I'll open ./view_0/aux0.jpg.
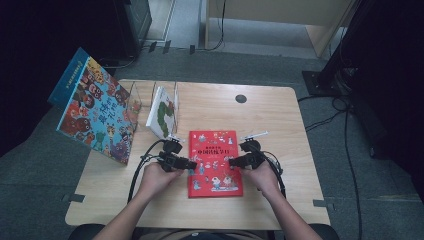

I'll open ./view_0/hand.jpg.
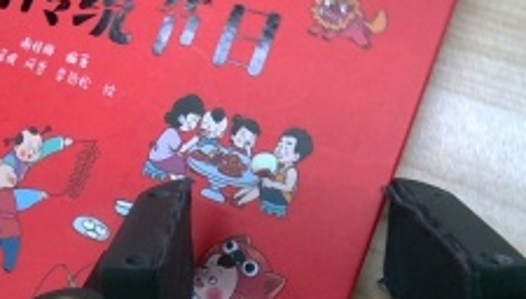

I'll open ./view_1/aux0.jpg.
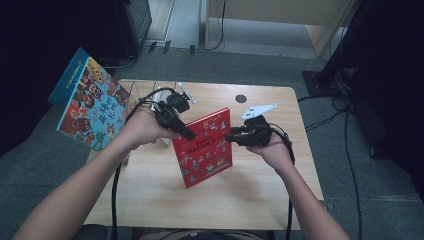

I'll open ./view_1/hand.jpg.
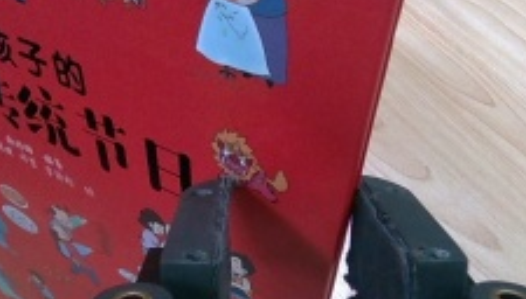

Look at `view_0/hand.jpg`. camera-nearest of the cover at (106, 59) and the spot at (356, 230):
the spot at (356, 230)
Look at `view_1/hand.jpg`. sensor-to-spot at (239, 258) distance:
12.0cm
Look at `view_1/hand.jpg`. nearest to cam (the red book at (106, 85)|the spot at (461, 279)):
the spot at (461, 279)
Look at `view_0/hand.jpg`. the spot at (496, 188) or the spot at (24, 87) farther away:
the spot at (24, 87)
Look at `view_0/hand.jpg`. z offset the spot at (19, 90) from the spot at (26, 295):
2.5cm
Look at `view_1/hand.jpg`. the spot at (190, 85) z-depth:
9.2cm
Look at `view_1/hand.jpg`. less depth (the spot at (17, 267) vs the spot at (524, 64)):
the spot at (17, 267)
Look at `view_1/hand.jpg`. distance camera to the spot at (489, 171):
27.5cm
